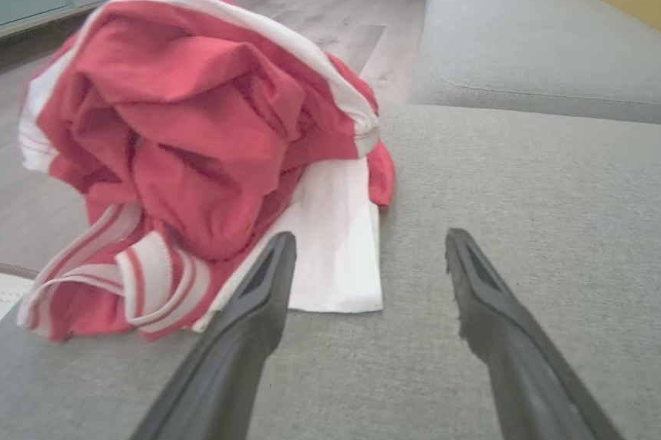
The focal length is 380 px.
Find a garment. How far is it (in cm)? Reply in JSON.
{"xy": [188, 105], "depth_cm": 17.1}
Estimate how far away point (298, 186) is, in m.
0.259
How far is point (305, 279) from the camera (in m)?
0.216
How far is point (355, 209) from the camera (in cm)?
22.6
